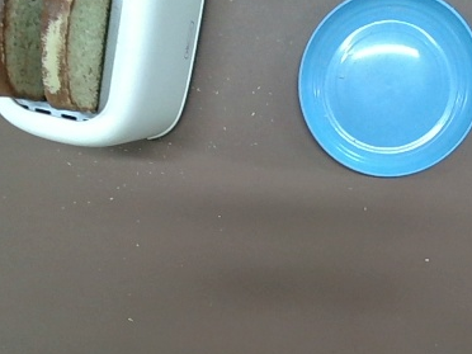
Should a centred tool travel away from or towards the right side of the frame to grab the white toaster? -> away from
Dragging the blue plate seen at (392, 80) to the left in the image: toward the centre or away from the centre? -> toward the centre
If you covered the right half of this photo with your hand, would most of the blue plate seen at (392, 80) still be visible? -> no
